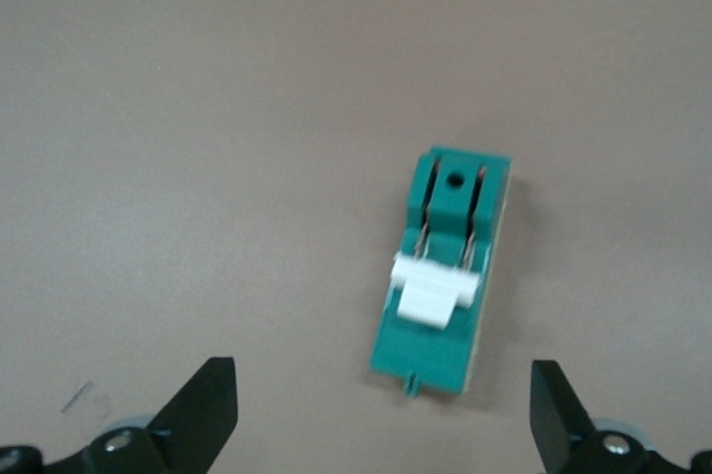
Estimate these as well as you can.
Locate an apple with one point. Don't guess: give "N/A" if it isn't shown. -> N/A
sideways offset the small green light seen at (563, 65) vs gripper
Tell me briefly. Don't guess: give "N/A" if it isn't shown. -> N/A
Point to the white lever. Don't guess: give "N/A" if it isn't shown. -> (434, 291)
